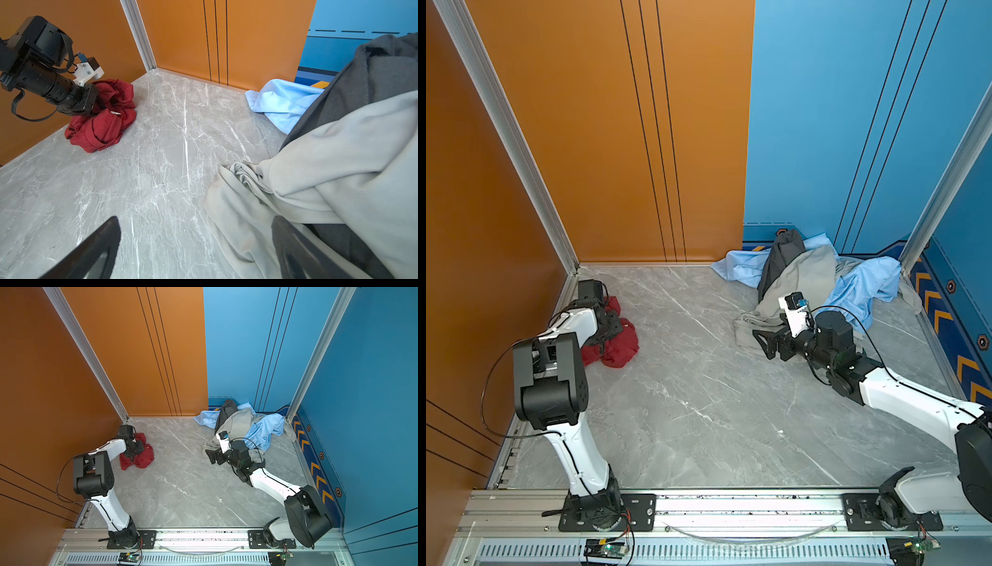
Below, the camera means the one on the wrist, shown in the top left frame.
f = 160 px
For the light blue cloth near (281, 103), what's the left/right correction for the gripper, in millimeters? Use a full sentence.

For the fingers to line up with the light blue cloth near (281, 103), the hand should shift 184mm right.

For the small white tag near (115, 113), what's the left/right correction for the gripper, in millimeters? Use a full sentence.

For the fingers to line up with the small white tag near (115, 113), the hand should shift 214mm left.

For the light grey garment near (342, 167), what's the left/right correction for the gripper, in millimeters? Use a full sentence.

For the fingers to line up with the light grey garment near (342, 167), the hand should shift 150mm right.

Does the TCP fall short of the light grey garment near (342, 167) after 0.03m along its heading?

Yes

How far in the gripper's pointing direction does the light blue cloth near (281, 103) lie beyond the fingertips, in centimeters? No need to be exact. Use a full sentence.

Measured along the approach axis, the fingertips are short of the light blue cloth near (281, 103) by 26cm.

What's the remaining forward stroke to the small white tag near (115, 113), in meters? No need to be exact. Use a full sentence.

Moving straight along its axis, the tool tip reaches the level of the small white tag near (115, 113) after 0.35m.

